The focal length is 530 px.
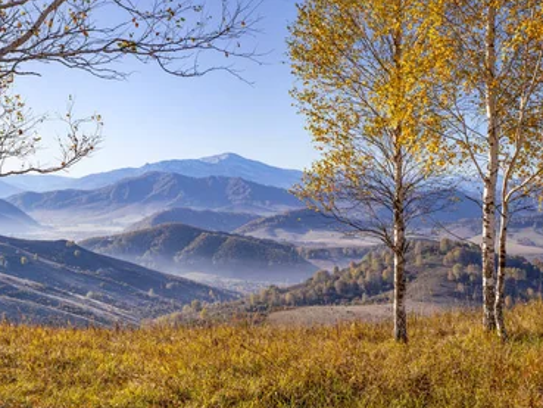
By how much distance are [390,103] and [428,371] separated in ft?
19.4

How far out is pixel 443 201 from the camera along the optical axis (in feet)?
43.9

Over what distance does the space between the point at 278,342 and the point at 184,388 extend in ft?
10.6

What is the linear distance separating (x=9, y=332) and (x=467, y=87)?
11004mm

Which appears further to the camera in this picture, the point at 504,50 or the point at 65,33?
the point at 504,50

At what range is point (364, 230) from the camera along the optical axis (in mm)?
12149

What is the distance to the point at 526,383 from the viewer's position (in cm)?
694

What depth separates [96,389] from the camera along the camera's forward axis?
6835mm

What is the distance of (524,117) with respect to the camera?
12.0 metres

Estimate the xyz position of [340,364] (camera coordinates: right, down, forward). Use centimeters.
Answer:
(95, 222, 748)

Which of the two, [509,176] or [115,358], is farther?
[509,176]

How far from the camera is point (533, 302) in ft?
51.3

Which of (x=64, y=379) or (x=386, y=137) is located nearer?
(x=64, y=379)

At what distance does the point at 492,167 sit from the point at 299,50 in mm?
4988

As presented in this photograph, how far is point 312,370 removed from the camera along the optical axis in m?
7.20

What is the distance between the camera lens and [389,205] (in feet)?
40.7

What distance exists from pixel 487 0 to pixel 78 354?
10.6 meters

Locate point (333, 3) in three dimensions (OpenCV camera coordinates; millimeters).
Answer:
(1406, -4624, 12490)

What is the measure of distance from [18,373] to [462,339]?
8328mm

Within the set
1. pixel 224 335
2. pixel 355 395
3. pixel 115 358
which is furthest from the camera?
pixel 224 335

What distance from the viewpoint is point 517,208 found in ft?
40.9

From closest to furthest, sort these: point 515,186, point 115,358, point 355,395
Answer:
point 355,395 → point 115,358 → point 515,186

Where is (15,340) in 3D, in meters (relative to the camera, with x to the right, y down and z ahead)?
(-4.77, 2.55, 9.52)
